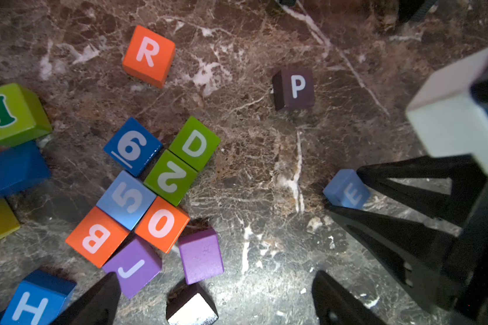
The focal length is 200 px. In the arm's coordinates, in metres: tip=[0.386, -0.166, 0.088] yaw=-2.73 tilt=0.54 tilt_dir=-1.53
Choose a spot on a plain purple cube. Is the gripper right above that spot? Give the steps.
Plain purple cube: at (199, 247)
Where the gripper would land: (199, 244)
Offset right in the picture ≈ 0.000 m
Offset up in the picture ≈ -0.002 m
Picture right, in the arm's axes = (cos(yaw), sin(yaw)) = (cos(-2.73), sin(-2.73)) = (-0.916, -0.400)
Picture up, in the arm's axes = (-sin(yaw), cos(yaw)) = (0.400, -0.916)
Move = offset right · picture right + offset up · picture up = 0.000 · (-0.916, -0.400) + (-0.002) · (0.400, -0.916) = (-0.001, 0.002) m
New position = tip + move = (0.386, -0.166) + (-0.001, 0.002) = (0.385, -0.164) m
Length of the move = √((-0.001)² + 0.002²) = 0.002 m
Lined up (within 0.02 m)? 0.002 < 0.02, so yes
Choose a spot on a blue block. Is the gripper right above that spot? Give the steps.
Blue block: at (133, 146)
Where the gripper would land: (199, 244)
Offset right in the picture ≈ -0.047 m
Offset up in the picture ≈ 0.069 m
Picture right, in the arm's axes = (cos(yaw), sin(yaw)) = (cos(-2.73), sin(-2.73)) = (-0.916, -0.400)
Picture up, in the arm's axes = (-sin(yaw), cos(yaw)) = (0.400, -0.916)
Move = offset right · picture right + offset up · picture up = -0.047 · (-0.916, -0.400) + 0.069 · (0.400, -0.916) = (0.071, -0.044) m
New position = tip + move = (0.386, -0.166) + (0.071, -0.044) = (0.457, -0.210) m
Length of the move = √(0.071² + (-0.044)²) = 0.084 m
Lined up (within 0.02 m)? 0.084 ≥ 0.02, so no
